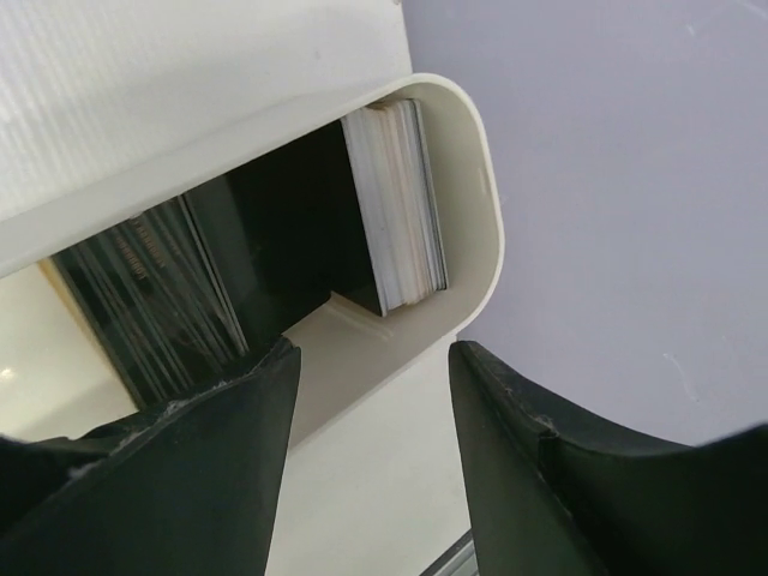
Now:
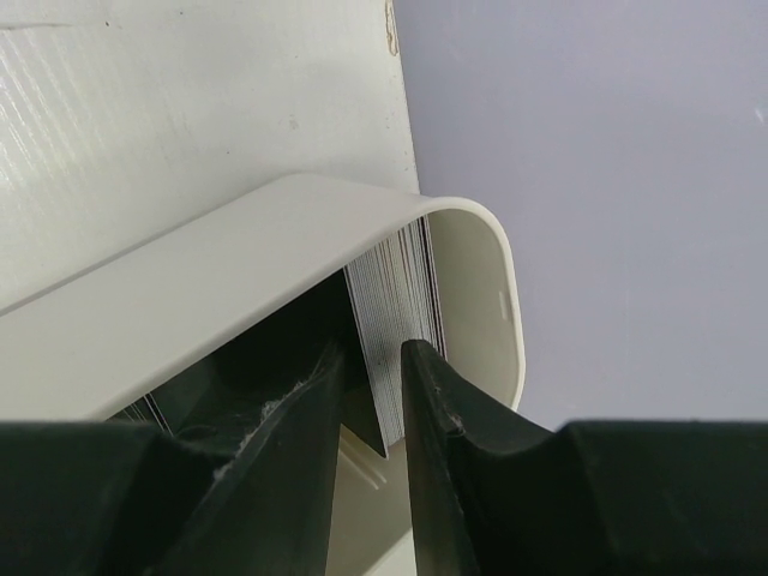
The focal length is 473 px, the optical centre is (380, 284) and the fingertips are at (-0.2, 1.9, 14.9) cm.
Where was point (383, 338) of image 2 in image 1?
[383, 204]
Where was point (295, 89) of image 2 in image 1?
[318, 27]
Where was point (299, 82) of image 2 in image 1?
[321, 21]
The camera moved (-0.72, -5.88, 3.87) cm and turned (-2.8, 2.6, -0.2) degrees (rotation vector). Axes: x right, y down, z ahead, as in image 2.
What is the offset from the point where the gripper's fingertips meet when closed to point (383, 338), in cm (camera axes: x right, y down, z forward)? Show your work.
Same point in image 1: (383, 204)
Lens distortion: small
Without the rotation = (383, 204) rotated by (2.8, -2.6, 0.2) degrees = (362, 180)
Disparity in y = 180 - 338 = -158 px
Pixels from centre = 180 - 284 = -104 px
Depth = (focal length * move down - pixels from centre * move ahead) / disparity = (473 * (-5.88) - (-104) * 3.87) / (-158) = (-2781.24 - (-402.48)) / (-158) = -2378.76 / (-158) = 15.1 cm
Right of the camera = (x - centre x) * depth / focal length = (383 - 380) * 15.1 / 473 = 0.1 cm
Down from the camera = (y - centre y) * depth / focal length = (338 - 284) * 15.1 / 473 = 1.7 cm
Offset = (right, down, depth) - fingertips = (0.1, 1.7, 15.1) - (-0.2, 1.9, 14.9) = (0.3, -0.2, 0.2) cm
If I closed now, would that point be between the fingertips? yes
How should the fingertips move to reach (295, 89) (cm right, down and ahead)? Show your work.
Same point in image 1: (318, 27)
Lens distortion: small
Without the rotation = (318, 27) rotated by (2.8, -2.6, 0.2) degrees = (295, -6)
Disparity in y = -6 - 89 = -95 px
Pixels from centre = -6 - 284 = -290 px
Depth = (focal length * move down - pixels from centre * move ahead) / disparity = (473 * (-5.88) - (-290) * 3.87) / (-95) = (-2781.24 - (-1122.3)) / (-95) = -1658.94 / (-95) = 17.5 cm
Right of the camera = (x - centre x) * depth / focal length = (295 - 380) * 17.5 / 473 = -3.1 cm
Down from the camera = (y - centre y) * depth / focal length = (89 - 284) * 17.5 / 473 = -7.2 cm
Offset = (right, down, depth) - fingertips = (-3.1, -7.2, 17.5) - (-0.2, 1.9, 14.9) = (-2.9, -9.1, 2.6) cm
If I closed now, would that point be between the fingertips? no
